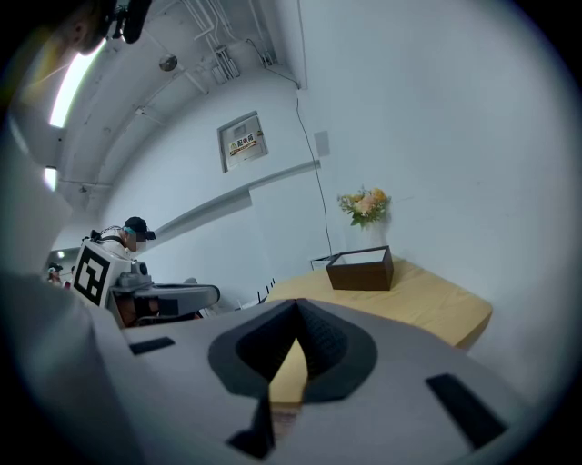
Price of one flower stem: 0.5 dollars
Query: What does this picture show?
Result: A fisheye view past a gripper shows a white-walled room with a wooden table holding flowers and a brown box, and a person in a cap on the left.
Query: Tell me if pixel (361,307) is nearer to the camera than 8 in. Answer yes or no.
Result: No.
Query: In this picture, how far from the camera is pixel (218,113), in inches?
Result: Pixel (218,113) appears at a camera distance of 46 in.
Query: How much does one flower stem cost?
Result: One flower stem costs 0.5 dollars.
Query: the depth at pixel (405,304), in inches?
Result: From where the picture was taken, pixel (405,304) is about 10 in away.
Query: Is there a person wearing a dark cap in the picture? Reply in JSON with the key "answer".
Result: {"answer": "yes"}
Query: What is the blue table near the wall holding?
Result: The table is light wood-coloured rather than blue, and it holds a brown box and a vase of flowers.
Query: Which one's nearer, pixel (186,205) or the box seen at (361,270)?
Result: Of pixel (186,205) and the box seen at (361,270), the one in front from the camera's view is the box seen at (361,270).
